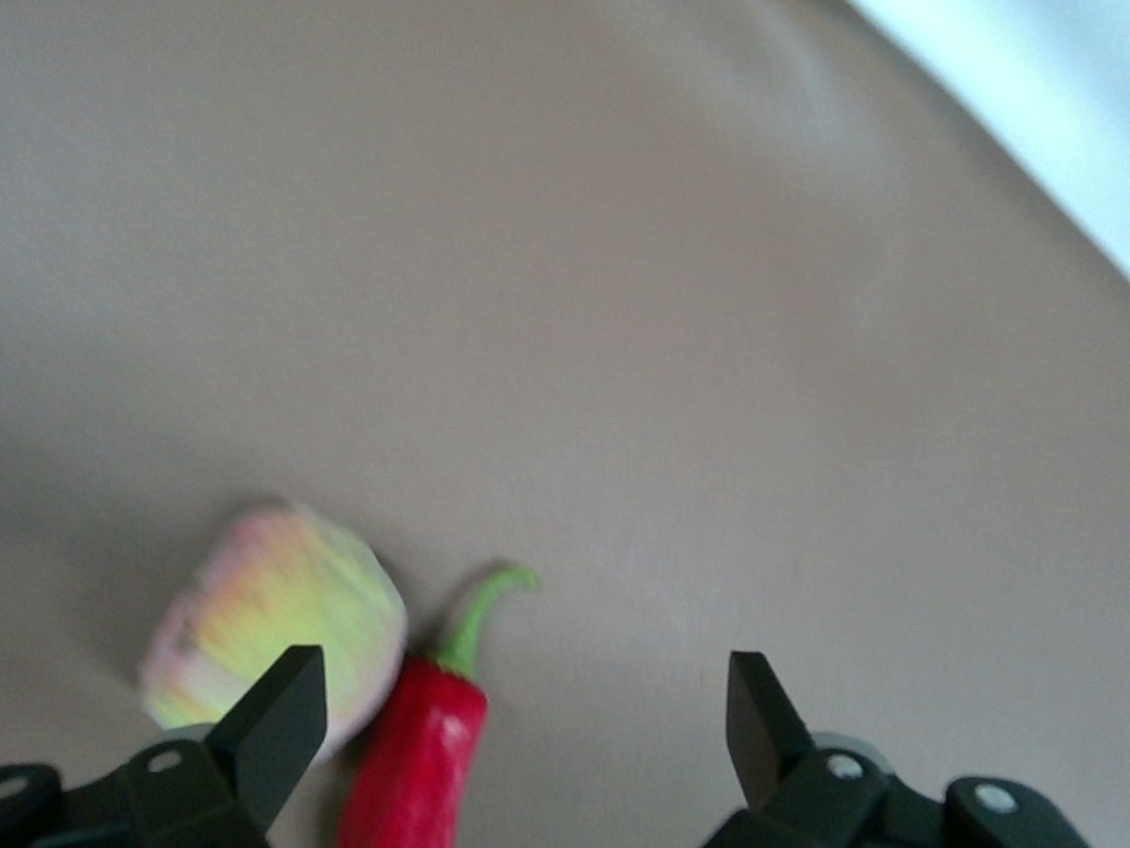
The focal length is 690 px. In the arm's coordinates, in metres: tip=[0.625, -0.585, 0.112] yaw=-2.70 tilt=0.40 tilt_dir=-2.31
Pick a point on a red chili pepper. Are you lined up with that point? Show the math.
Red chili pepper: pixel (406, 794)
Going straight down, the gripper lands at: (440, 605)
Offset right in the image ≈ -0.018 m
Offset up in the image ≈ -0.059 m
Image right, in the arm's axes = (cos(yaw), sin(yaw)) = (cos(-2.70), sin(-2.70)) = (-0.904, -0.427)
Image up, in the arm's axes = (-sin(yaw), cos(yaw)) = (0.427, -0.904)
Move = offset right × image right + offset up × image up = -0.018 × (-0.904, -0.427) + (-0.059) × (0.427, -0.904) = (-0.009, 0.061) m
Goal = tip + move = (0.625, -0.585) + (-0.009, 0.061) = (0.616, -0.524) m
Distance to move = √((-0.009)² + 0.061²) = 0.062 m
Lined up (within 0.02 m)? 0.062 ≥ 0.02, so no
